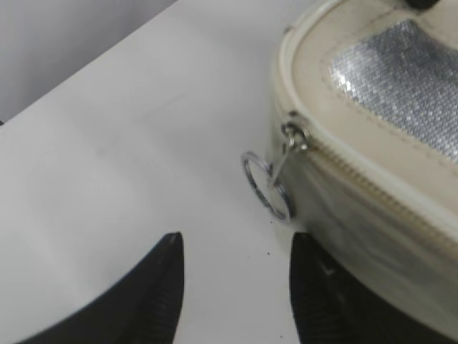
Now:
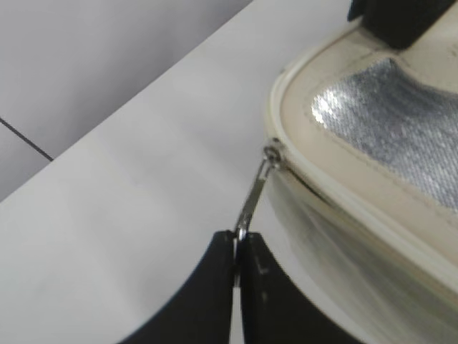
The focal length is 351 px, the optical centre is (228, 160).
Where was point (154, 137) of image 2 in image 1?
[120, 106]
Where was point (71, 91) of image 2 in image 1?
[23, 49]
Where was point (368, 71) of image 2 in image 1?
[388, 32]
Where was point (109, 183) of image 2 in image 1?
[68, 156]
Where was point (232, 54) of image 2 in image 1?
[208, 19]
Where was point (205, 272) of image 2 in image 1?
on the gripper
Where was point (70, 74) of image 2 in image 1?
[22, 30]
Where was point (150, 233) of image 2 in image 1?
[116, 211]
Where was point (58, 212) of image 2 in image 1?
[8, 186]
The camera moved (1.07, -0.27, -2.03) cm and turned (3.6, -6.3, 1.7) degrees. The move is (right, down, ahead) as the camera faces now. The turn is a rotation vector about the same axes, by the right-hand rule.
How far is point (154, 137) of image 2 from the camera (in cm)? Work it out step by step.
Match in image 1: (120, 106)
Lens distortion: small
Without the rotation = (120, 106) rotated by (-3.6, 6.3, -1.7) degrees = (160, 132)
Shift in x = 160 − 154 = 6 px, too small to triangulate
Depth by eye ≈ 31.6 cm
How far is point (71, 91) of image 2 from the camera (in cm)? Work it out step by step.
Match in image 1: (23, 49)
Lens distortion: small
Without the rotation = (23, 49) rotated by (-3.6, 6.3, -1.7) degrees = (72, 83)
Shift in y = 83 − 91 = -8 px, too small to triangulate
Depth by eye ≈ 34.6 cm
